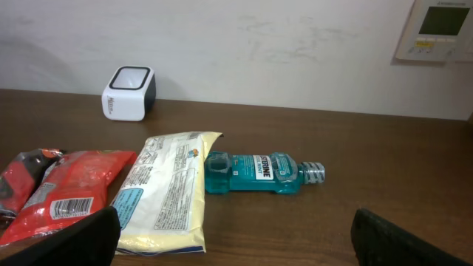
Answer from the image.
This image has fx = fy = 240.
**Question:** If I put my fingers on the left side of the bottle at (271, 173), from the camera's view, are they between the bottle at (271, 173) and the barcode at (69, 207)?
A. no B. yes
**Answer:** B.

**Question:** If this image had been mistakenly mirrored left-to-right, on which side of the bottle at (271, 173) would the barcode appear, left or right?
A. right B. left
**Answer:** A.

